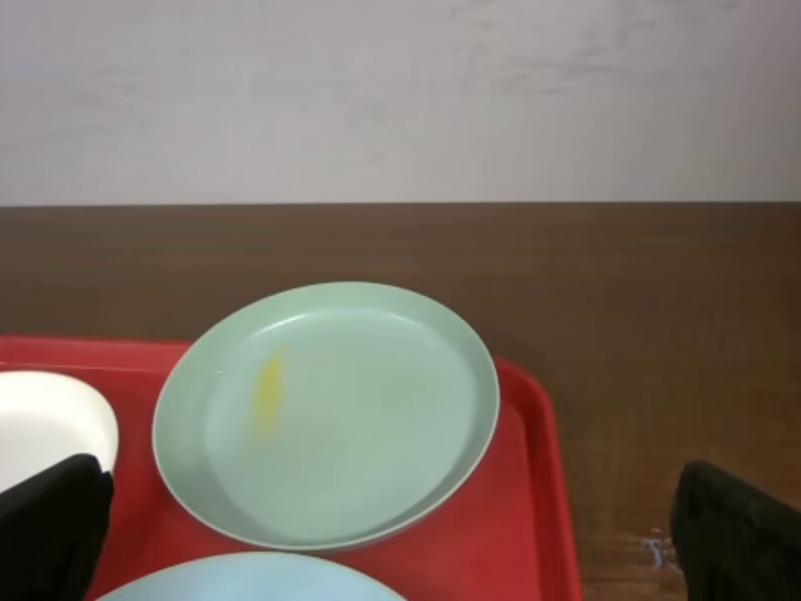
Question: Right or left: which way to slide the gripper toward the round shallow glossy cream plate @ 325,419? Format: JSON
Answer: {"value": "left"}

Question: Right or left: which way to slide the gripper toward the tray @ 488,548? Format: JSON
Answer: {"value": "right"}

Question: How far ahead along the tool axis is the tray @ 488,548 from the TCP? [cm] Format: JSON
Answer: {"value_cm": 12.2}

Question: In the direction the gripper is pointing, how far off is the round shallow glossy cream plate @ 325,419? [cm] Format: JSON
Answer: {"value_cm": 20.0}

